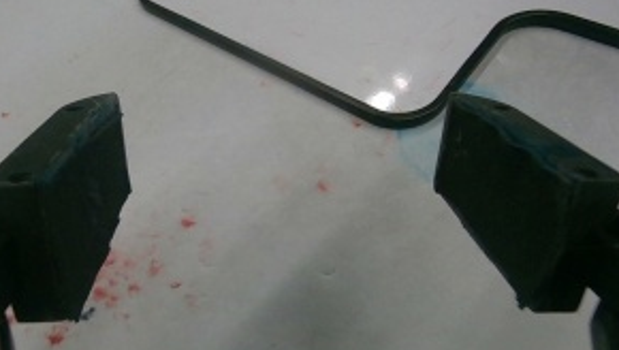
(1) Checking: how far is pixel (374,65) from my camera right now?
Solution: approximately 0.181 metres
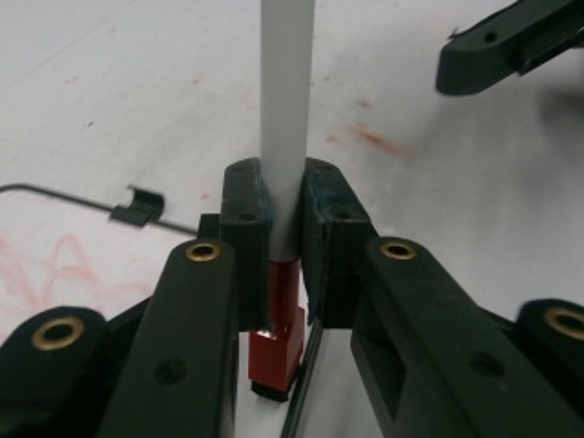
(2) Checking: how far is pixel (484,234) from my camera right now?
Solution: approximately 0.168 metres
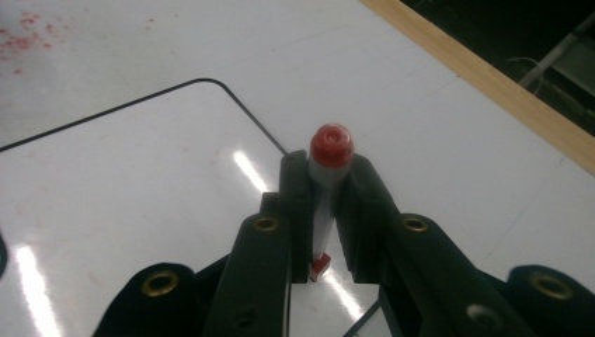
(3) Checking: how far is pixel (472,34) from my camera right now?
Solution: approximately 1.571 metres
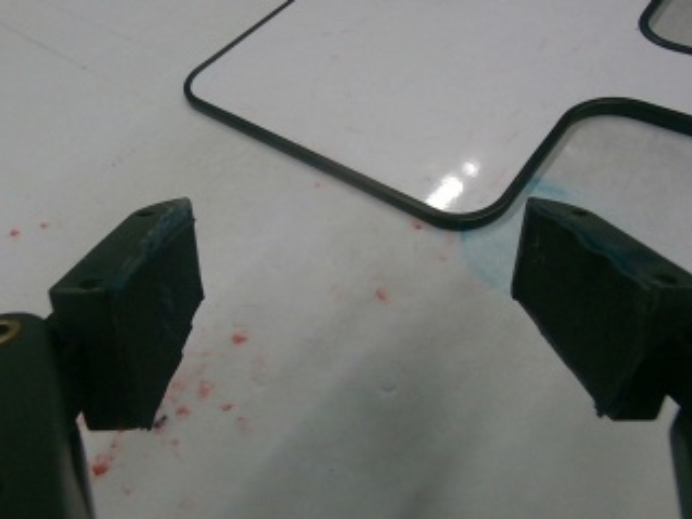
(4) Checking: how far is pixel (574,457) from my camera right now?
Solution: approximately 0.115 metres
